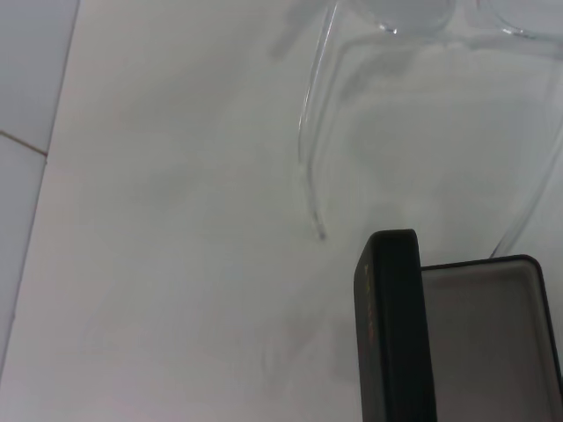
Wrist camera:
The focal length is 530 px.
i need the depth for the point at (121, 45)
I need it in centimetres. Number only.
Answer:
48.3
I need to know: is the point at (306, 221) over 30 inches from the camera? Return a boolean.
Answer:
false
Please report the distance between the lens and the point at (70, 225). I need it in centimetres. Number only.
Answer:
43.2
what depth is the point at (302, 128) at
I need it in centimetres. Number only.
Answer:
35.5
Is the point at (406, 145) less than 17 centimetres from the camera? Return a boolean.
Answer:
false
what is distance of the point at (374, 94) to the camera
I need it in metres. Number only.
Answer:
0.337
